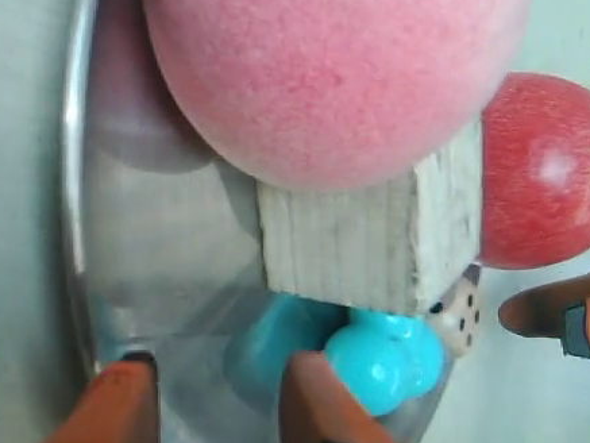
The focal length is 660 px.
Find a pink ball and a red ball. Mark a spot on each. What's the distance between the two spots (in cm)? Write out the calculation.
Pink ball: at (326, 56), depth ≈ 11.8 cm
Red ball: at (554, 138), depth ≈ 23.7 cm
Offset across the image ≈ 10.0 cm
Depth offset = 23.7 − 11.8 = 11.9 cm
Straight-line distance = √(offset across the image² + depth offset²) = √(10.0² + 11.9²) = 15.5 cm
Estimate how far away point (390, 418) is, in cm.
26.8
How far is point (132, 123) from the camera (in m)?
0.15
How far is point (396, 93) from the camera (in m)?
0.12
